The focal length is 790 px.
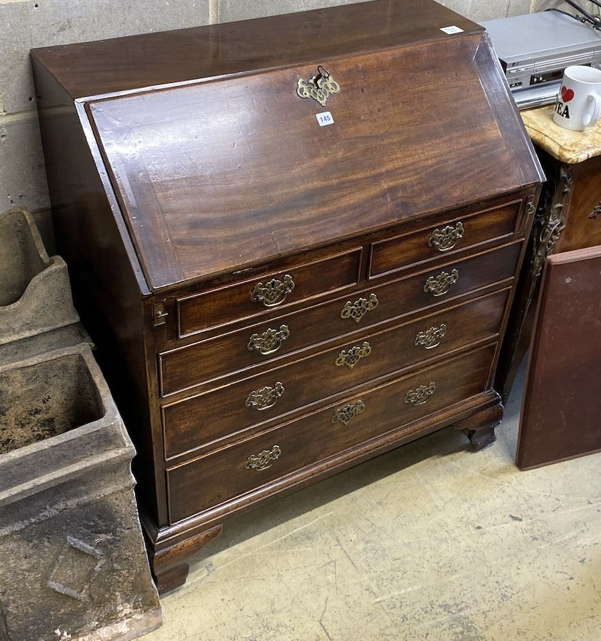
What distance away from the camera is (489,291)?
1.92 metres

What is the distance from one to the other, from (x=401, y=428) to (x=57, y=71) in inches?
46.1

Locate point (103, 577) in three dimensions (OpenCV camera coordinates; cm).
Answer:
(-41, 54, 165)

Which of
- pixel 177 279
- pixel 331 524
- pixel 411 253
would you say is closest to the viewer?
pixel 177 279

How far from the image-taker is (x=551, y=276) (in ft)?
6.43

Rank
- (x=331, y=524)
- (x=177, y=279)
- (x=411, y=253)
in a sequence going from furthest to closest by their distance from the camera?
(x=331, y=524)
(x=411, y=253)
(x=177, y=279)

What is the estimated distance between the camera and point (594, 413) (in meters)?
2.22

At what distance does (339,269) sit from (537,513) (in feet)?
3.12

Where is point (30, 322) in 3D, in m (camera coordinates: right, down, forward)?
(-0.55, 0.00, 1.62)

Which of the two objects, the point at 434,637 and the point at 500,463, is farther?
the point at 500,463

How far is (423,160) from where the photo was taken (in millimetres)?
1649

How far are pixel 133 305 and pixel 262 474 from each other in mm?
605

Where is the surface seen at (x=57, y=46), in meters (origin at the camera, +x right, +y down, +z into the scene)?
(-0.50, -0.56, 1.63)

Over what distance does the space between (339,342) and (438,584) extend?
656 mm

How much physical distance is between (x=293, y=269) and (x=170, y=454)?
47cm

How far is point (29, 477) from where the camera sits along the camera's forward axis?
4.77 ft

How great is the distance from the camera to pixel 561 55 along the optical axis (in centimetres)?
197

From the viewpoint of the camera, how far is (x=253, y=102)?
1.53 m

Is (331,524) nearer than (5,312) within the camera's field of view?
No

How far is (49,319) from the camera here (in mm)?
1632

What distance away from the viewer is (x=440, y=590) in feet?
6.19

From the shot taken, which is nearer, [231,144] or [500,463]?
[231,144]

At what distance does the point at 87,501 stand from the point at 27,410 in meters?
0.28
